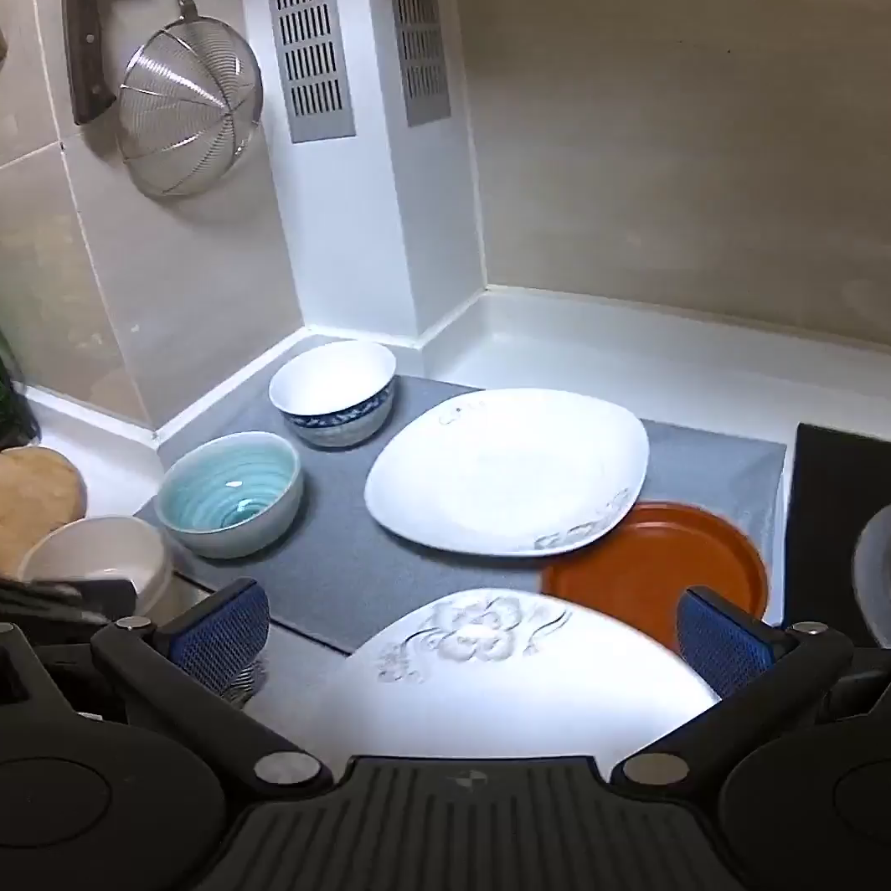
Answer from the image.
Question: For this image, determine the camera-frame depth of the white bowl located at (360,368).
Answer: 591 millimeters.

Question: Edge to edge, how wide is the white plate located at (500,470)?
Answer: 210 millimeters.

